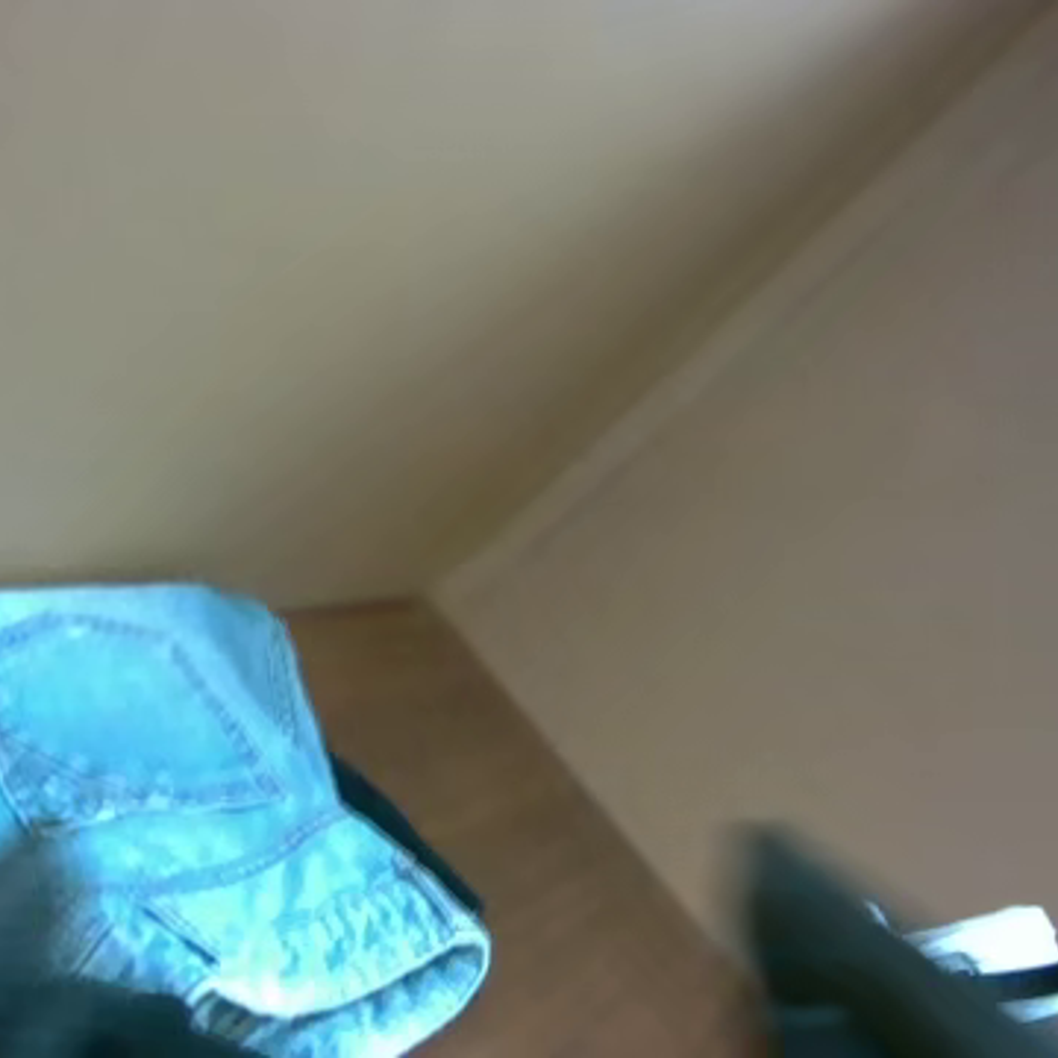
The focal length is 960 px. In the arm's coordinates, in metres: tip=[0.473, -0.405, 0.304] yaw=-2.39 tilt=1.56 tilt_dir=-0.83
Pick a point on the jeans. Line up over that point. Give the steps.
Jeans: pixel (86, 718)
Spot straight below the gripper: below the picture
Error right in the picture ≈ -0.011 m
Error up in the picture ≈ 0.254 m
Picture right, in the arm's axes = (cos(yaw), sin(yaw)) = (cos(-2.39), sin(-2.39)) = (-0.731, -0.683)
Picture up, in the arm's axes = (-sin(yaw), cos(yaw)) = (0.683, -0.731)
Move = error right × picture right + error up × picture up = -0.011 × (-0.731, -0.683) + 0.254 × (0.683, -0.731) = (0.182, -0.178) m
New position = tip + move = (0.473, -0.405) + (0.182, -0.178) = (0.655, -0.583) m
Length of the move = √(0.182² + (-0.178)²) = 0.255 m
Lined up to begin with (within 0.02 m)? 0.255 ≥ 0.02, so no
